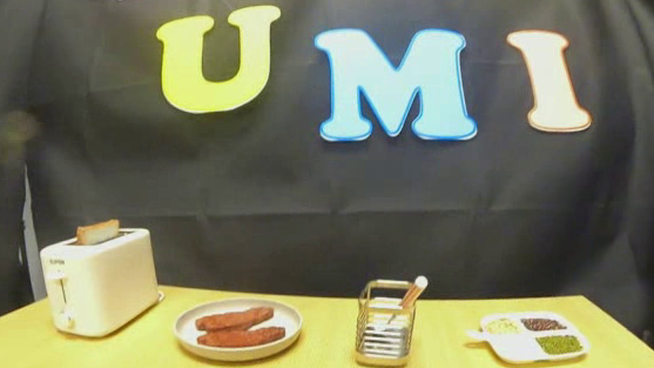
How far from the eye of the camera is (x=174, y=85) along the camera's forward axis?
0.860 m

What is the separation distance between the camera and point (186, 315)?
0.547m

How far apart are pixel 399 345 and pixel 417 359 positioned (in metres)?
0.037

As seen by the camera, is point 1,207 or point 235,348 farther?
point 1,207

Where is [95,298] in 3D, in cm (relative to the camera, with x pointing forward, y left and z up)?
(49.7, 36.0, -19.4)

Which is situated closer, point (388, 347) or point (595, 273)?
point (388, 347)

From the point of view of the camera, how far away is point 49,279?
1.553ft

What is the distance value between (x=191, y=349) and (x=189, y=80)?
0.696m

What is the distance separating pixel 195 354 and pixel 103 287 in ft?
0.682

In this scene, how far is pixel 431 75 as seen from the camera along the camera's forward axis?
77.2 centimetres

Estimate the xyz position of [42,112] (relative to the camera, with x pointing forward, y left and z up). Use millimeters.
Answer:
(914, 834, 290)

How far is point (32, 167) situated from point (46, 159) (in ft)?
0.239

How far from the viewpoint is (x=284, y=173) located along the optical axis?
814 millimetres

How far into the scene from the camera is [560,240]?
72.2cm

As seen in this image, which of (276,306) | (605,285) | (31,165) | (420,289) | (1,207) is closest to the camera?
(420,289)

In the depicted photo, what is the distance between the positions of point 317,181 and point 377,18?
454 mm

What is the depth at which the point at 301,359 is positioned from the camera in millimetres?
454

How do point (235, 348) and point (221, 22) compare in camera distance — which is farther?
point (221, 22)

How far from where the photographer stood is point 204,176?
843 mm

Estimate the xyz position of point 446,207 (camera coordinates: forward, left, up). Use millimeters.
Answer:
(759, -245, -48)

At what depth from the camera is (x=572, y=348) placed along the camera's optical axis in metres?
0.387

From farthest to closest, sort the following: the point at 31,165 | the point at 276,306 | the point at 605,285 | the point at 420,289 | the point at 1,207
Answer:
the point at 31,165, the point at 1,207, the point at 605,285, the point at 276,306, the point at 420,289

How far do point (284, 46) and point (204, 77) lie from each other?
203 millimetres
